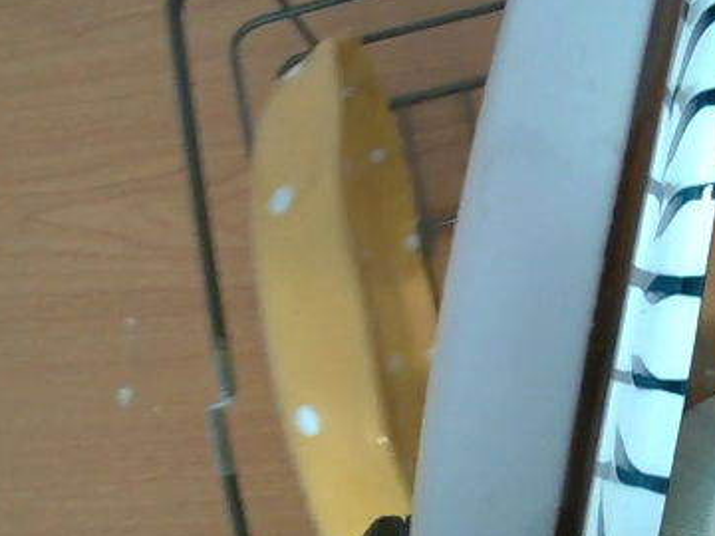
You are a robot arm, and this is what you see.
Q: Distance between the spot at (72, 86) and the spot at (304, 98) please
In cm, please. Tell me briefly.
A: That's roughly 24.8 cm.
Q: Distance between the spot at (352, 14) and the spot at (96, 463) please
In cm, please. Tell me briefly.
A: That's roughly 24.4 cm.
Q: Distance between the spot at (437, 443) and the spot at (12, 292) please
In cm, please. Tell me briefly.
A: That's roughly 37.9 cm.
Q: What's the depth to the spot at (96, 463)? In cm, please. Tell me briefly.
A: It's about 37.6 cm away.
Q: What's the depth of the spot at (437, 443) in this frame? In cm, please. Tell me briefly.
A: Roughly 6.1 cm.
